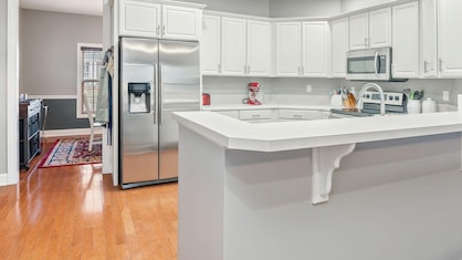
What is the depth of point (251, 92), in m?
5.543
